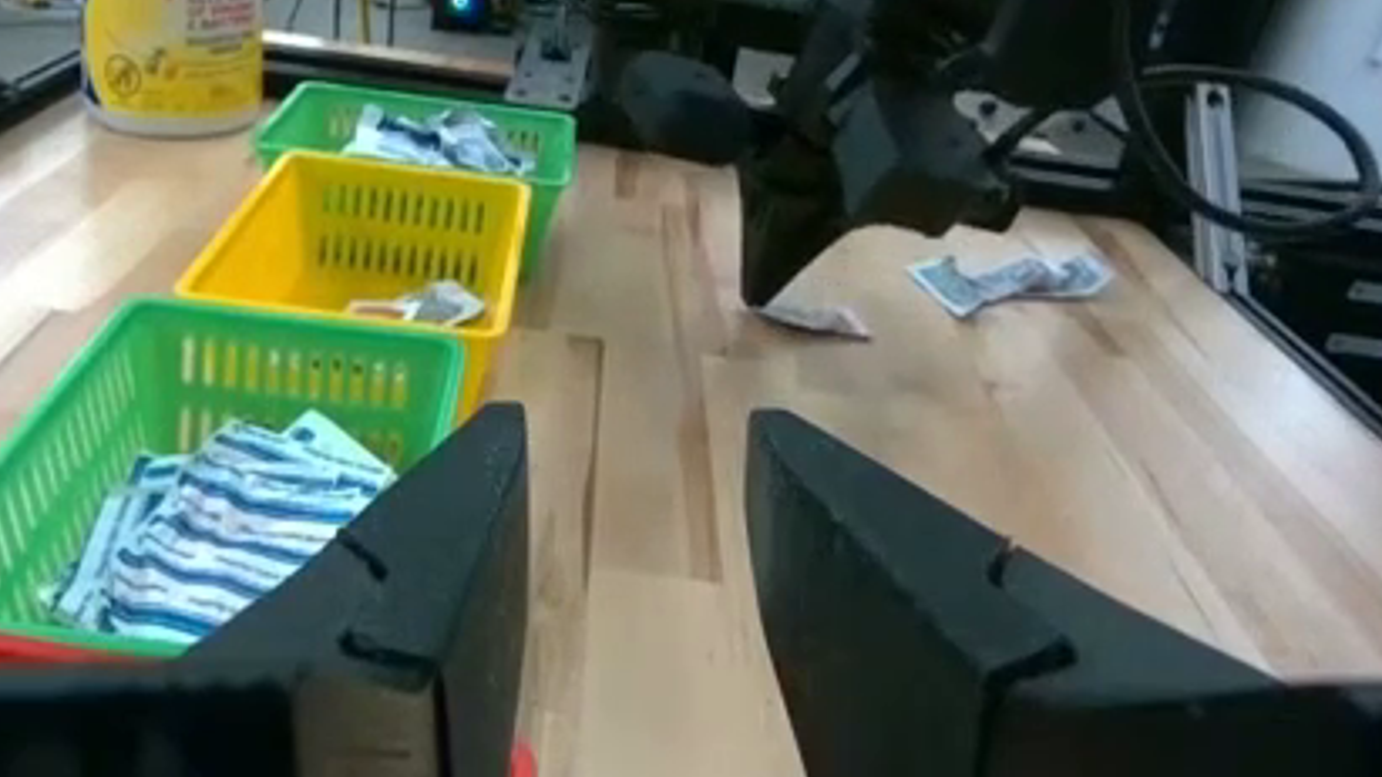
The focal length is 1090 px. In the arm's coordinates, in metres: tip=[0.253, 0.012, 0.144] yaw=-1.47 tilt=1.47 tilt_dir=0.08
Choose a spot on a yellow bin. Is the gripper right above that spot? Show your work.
Yellow bin: at (354, 230)
Spot straight below the gripper: below the image
Gap right in the image ~ -0.084 m
Gap up in the image ~ 0.384 m
Image right, in the arm's axes = (cos(yaw), sin(yaw)) = (cos(-1.47), sin(-1.47)) = (0.101, -0.995)
Image up, in the arm's axes = (-sin(yaw), cos(yaw)) = (0.995, 0.101)
Move = gap right * image right + gap up * image up = -0.084 * (0.101, -0.995) + 0.384 * (0.995, 0.101) = (0.374, 0.122) m
New position = tip + move = (0.253, 0.012) + (0.374, 0.122) = (0.627, 0.134) m
Length of the move = sqrt(0.374**2 + 0.122**2) = 0.393 m
Lined up (within 0.02 m)? 0.393 >= 0.02, so no
